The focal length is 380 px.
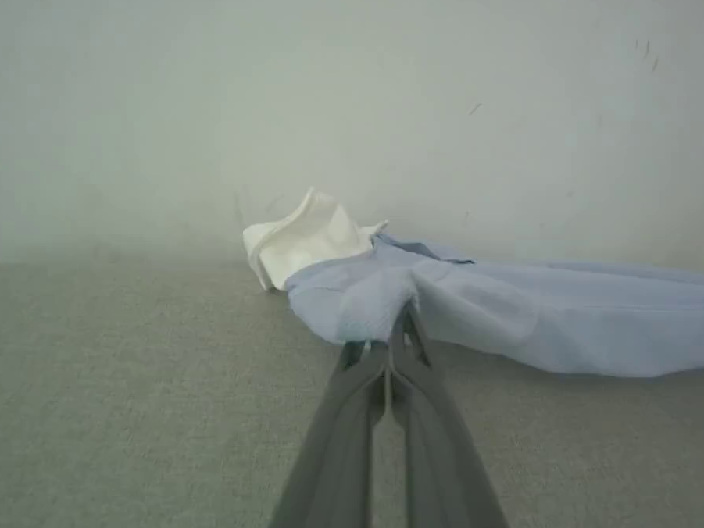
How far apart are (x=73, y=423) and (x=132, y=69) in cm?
29.9

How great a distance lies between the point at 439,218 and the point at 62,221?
43.2 centimetres

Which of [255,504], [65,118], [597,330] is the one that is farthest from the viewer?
[65,118]

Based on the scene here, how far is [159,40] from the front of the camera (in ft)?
1.13

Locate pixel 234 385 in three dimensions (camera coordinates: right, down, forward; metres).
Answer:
(-0.072, 0.074, 0.249)

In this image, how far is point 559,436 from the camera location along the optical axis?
0.22 m

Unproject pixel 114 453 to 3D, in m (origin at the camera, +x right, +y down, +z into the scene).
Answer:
(-0.120, 0.096, 0.210)

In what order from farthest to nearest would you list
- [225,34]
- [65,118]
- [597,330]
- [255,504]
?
[65,118] > [225,34] > [597,330] > [255,504]

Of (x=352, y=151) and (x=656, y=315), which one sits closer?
(x=656, y=315)

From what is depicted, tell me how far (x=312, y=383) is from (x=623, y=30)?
0.41 m

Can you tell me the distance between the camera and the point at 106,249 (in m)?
0.49

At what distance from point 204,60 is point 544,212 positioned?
401mm

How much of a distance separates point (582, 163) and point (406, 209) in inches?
8.31

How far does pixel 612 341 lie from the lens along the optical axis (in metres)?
0.22

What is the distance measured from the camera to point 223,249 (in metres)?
0.49

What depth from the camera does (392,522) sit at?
17.3 cm

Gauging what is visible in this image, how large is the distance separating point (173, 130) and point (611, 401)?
445 mm

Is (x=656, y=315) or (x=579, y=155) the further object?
(x=579, y=155)

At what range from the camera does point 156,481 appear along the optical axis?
0.651ft

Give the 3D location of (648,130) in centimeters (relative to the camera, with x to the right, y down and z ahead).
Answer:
(32.9, -15.0, 38.7)

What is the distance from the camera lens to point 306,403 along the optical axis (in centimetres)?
23.9

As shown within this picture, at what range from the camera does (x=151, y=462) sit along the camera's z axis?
20.6 centimetres

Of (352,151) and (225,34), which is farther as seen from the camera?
(352,151)
